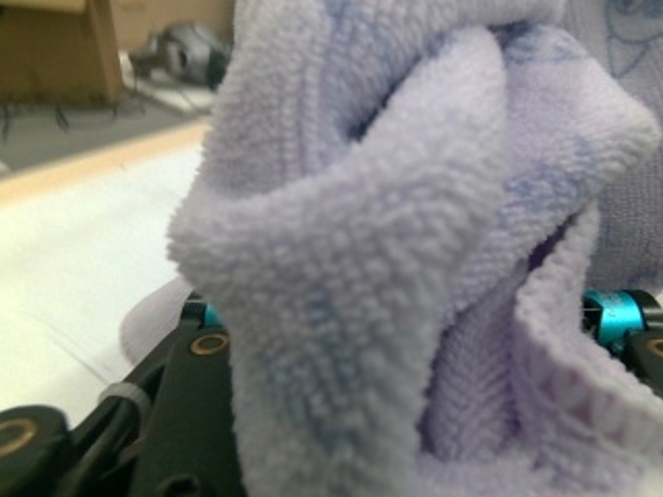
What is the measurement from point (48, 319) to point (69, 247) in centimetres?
6.5

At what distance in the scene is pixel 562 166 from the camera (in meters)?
0.060

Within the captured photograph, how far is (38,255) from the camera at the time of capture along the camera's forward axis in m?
0.295

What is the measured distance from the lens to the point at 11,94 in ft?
6.424

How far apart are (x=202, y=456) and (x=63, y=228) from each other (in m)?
0.309

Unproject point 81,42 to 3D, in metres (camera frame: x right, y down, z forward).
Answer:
(-1.002, -0.833, 1.888)

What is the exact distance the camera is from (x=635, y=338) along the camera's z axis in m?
0.077

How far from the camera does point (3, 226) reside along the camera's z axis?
0.313 m

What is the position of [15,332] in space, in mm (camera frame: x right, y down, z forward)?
(-163, 44, 245)

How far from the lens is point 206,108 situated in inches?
83.90

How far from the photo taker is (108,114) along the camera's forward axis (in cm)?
202.1

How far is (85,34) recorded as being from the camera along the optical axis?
1869mm

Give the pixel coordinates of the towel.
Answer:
(392, 257)

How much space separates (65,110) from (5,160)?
18.92 inches

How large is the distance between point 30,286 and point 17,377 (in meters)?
0.068

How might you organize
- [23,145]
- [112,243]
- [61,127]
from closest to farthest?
[112,243], [23,145], [61,127]

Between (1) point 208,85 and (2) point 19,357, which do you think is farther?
(1) point 208,85

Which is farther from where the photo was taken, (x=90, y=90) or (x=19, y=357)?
(x=90, y=90)
